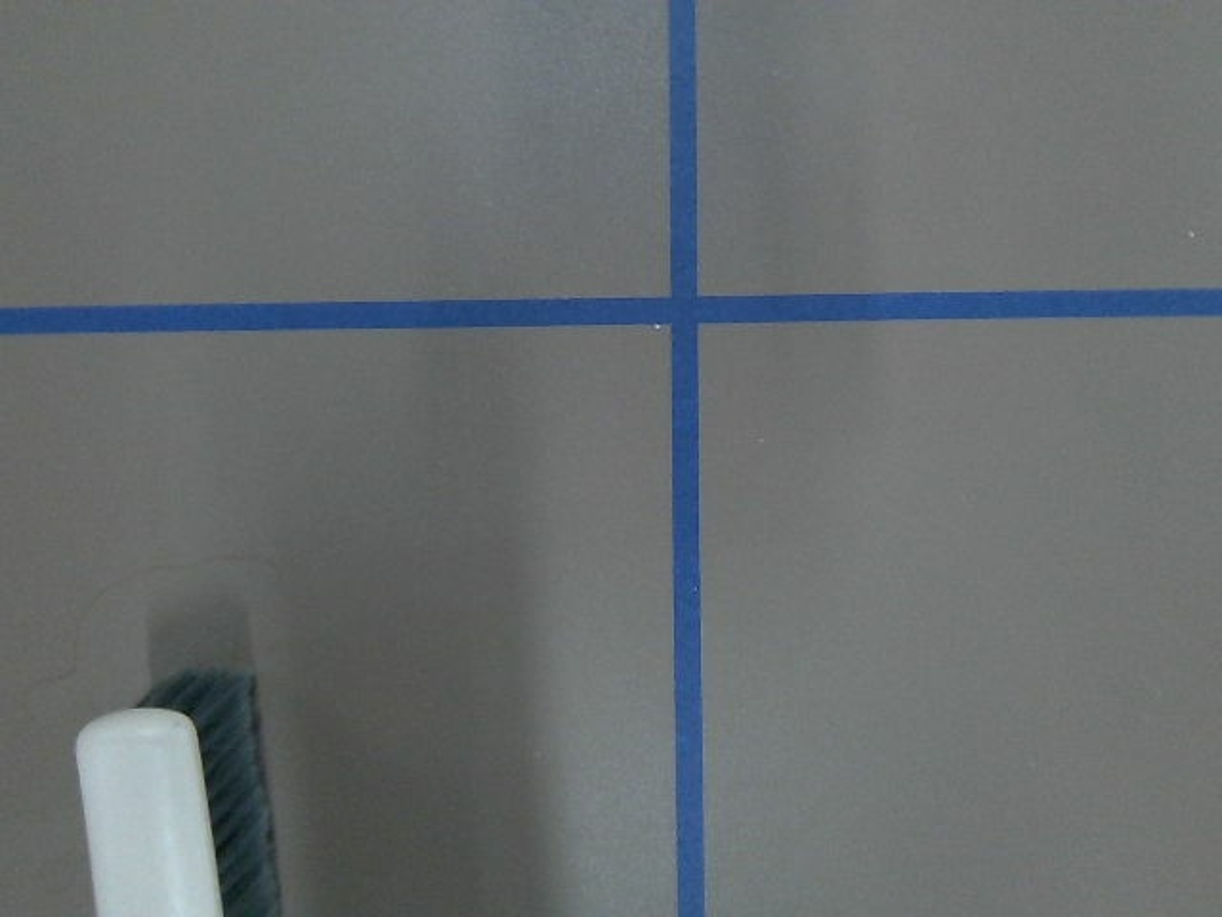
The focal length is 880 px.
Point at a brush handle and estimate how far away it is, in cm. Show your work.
Position in the image: (138, 755)
Edge pixels: (87, 824), (206, 809)
Span in pixels = sqrt((206 - 87)**2 + (824 - 809)**2) = 120 px
Physical span ~ 3.6 cm
Depth = focal length * physical span / span in pixels = 880 * 3.6 / 120 = 26.4 cm
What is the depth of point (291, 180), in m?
0.33
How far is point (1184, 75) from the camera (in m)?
0.32
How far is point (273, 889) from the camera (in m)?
0.32
